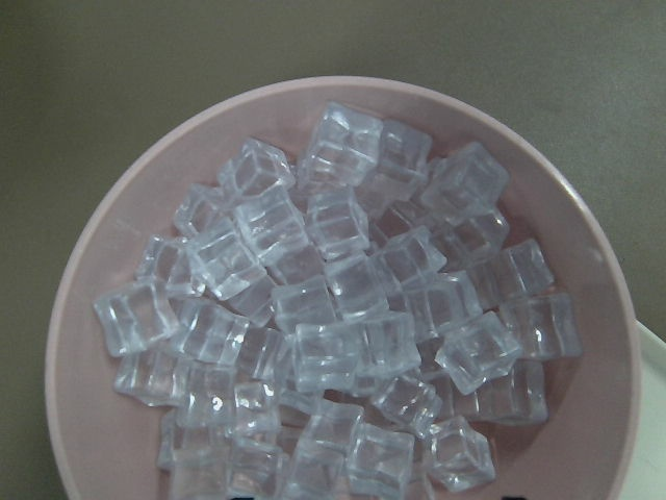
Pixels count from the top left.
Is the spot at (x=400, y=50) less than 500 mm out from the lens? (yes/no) yes
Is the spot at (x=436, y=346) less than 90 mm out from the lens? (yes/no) no
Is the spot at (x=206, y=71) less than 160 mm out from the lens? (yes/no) no
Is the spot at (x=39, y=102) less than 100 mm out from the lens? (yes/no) no
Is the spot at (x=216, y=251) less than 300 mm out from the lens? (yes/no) yes
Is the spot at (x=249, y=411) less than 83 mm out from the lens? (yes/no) no
